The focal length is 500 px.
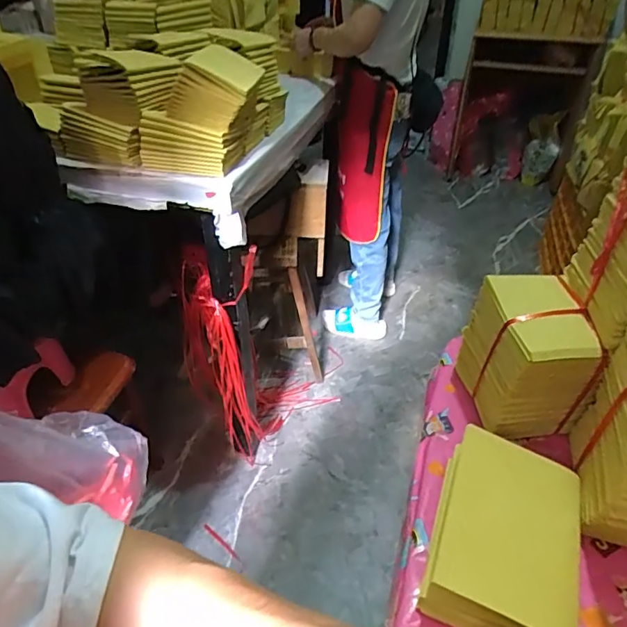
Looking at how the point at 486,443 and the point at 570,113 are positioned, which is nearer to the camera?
the point at 486,443

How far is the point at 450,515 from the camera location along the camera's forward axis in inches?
16.73

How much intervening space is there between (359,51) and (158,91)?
0.59 metres

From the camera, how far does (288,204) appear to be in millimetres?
1319

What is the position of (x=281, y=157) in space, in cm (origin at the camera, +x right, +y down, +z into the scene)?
(-7.0, -33.8, 108.0)

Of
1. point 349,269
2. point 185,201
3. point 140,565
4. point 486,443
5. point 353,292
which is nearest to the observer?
point 140,565

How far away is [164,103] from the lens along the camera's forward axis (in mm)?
885

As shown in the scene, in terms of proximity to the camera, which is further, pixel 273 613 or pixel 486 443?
pixel 486 443

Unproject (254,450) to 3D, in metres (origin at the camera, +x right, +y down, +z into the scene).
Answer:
(-0.163, 0.373, 1.365)

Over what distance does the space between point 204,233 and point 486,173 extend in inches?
78.72

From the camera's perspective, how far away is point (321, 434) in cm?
147.1

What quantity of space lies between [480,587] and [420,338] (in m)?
1.35

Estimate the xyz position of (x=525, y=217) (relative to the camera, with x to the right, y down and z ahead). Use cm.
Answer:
(97.9, -44.4, 230.1)

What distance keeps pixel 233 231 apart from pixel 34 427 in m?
0.46

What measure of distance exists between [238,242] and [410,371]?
86.6 centimetres

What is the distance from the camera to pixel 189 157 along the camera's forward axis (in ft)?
3.02

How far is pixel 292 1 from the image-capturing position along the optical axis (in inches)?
66.42

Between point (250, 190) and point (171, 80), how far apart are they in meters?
0.23

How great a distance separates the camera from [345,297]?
197.1 centimetres

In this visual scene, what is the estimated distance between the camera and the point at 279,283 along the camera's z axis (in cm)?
171.3

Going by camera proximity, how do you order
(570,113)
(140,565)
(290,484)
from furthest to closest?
(570,113)
(290,484)
(140,565)

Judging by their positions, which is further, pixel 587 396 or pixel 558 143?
pixel 558 143

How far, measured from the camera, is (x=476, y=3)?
2.31 m
